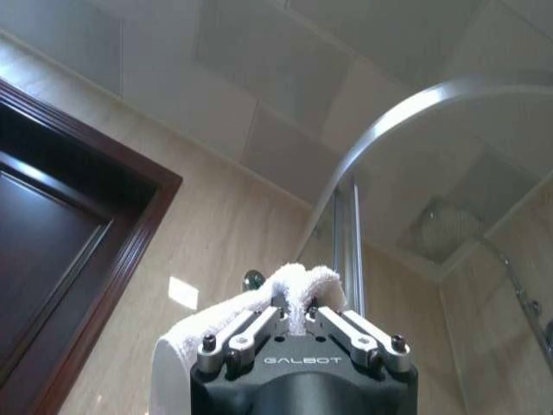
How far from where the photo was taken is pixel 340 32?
1016 mm

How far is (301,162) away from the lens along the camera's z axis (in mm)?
1313

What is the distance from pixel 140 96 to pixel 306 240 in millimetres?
924

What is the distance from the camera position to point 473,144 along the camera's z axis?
43.66 inches

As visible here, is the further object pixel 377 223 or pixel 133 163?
pixel 377 223

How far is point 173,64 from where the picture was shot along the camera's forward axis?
3.904ft

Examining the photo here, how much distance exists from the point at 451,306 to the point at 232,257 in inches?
43.00

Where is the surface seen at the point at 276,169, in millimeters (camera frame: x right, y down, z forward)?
(-11, -160, 1353)

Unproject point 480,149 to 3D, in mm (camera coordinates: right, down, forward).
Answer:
(806, -193, 1111)

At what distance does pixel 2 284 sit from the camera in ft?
2.772

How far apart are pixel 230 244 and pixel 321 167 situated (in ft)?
1.639

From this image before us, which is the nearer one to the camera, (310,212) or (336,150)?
(336,150)

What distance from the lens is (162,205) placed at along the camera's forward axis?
109.9 cm

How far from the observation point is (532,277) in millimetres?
1074

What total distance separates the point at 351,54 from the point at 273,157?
18.88 inches

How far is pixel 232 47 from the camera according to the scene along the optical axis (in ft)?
3.645
